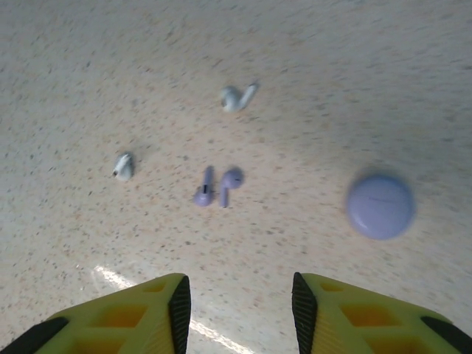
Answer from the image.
Between the round purple disc and the small pale earbud at <123, 171>, the one more in the foreground is the round purple disc.
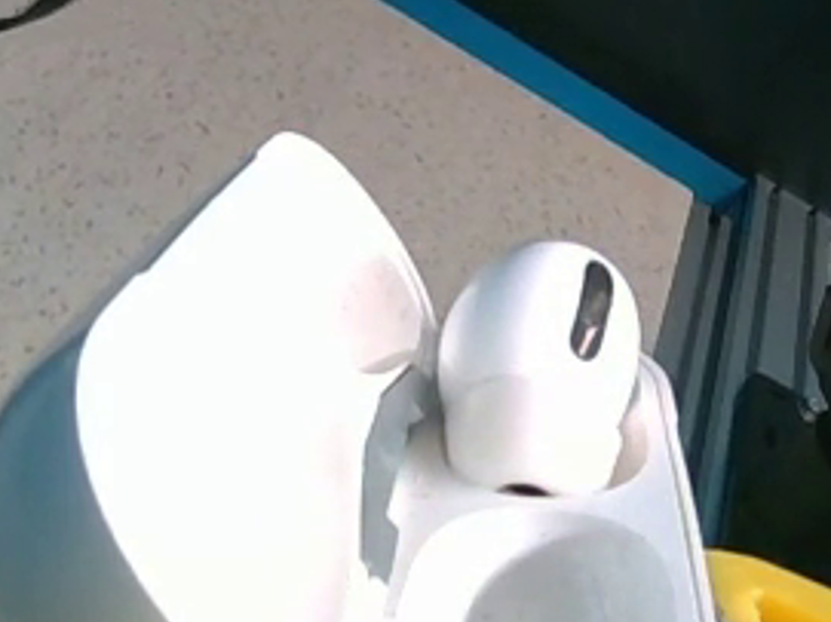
Between the earbud at <544, 329> and the charging case, the one more in the foreground is the charging case.
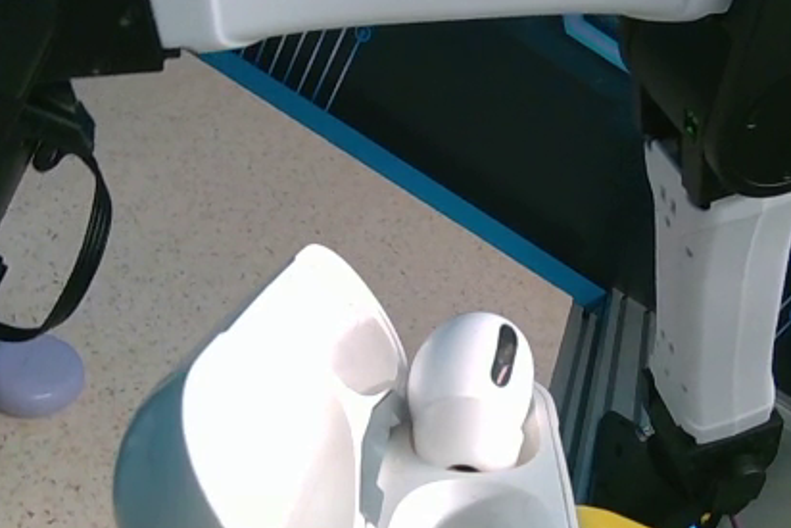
Between the charging case and the earbud at <475, 375>, the one more in the foreground is the charging case.
